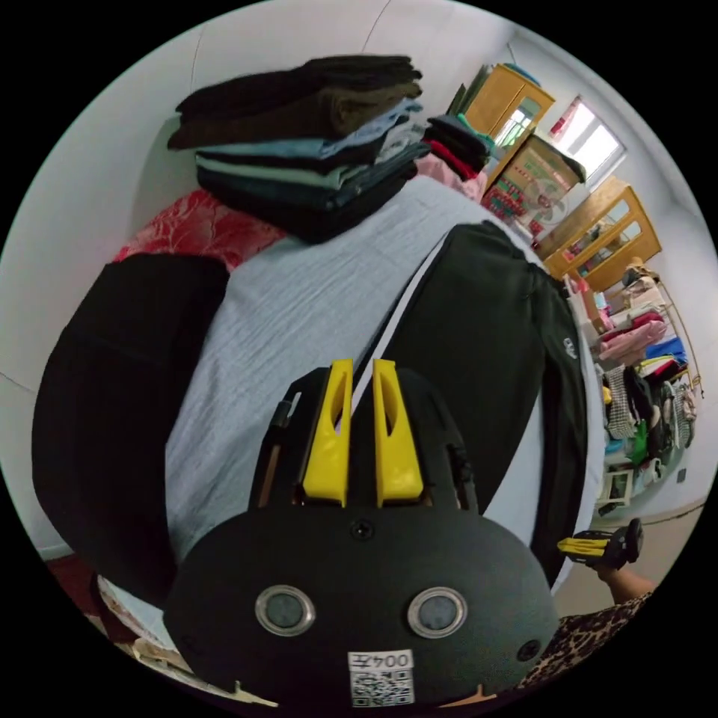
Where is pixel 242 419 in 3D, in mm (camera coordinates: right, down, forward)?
(-129, 58, 202)

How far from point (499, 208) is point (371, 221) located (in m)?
2.768

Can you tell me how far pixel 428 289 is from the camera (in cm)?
32.9

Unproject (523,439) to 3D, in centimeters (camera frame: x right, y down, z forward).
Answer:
(29.3, 13.3, 30.5)

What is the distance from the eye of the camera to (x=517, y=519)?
25.9 centimetres

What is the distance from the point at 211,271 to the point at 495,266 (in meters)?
0.546

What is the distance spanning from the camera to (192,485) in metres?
0.161

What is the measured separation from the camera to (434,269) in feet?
1.148

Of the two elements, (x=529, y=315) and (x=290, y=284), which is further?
(x=529, y=315)

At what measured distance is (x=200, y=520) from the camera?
151mm

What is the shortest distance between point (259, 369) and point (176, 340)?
9.6 cm

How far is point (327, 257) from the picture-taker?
0.988 ft

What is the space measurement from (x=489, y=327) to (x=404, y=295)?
0.174m

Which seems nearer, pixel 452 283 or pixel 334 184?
pixel 334 184

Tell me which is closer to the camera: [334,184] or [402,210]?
[334,184]

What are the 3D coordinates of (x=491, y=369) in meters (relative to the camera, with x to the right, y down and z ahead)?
(0.215, 0.005, 0.315)

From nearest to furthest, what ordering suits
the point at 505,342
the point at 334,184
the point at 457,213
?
the point at 334,184 → the point at 505,342 → the point at 457,213

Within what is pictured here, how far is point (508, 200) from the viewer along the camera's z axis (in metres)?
1.691

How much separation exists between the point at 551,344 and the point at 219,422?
0.656 m

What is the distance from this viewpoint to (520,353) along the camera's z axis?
0.348 meters

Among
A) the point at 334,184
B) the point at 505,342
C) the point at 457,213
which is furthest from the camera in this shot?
the point at 457,213

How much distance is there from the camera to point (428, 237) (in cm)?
39.2

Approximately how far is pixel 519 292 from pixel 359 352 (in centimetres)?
43.6
